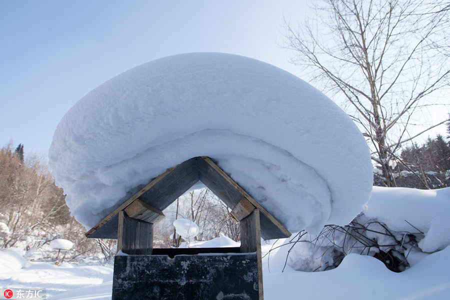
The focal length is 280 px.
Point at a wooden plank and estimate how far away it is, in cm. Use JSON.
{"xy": [157, 192], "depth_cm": 125.7}
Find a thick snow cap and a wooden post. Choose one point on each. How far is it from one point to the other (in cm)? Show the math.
Thick snow cap: pixel (216, 128), depth ~ 110.3 cm
Wooden post: pixel (134, 235), depth ~ 125.1 cm
Gap across the image ~ 59.8 cm
Depth gap = 125.1 - 110.3 = 14.8 cm
Distance = sqrt(gap across the image**2 + depth gap**2) = sqrt(59.8**2 + 14.8**2) = 61.6 cm
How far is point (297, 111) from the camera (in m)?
1.029
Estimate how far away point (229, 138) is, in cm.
113.3
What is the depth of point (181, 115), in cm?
103.3
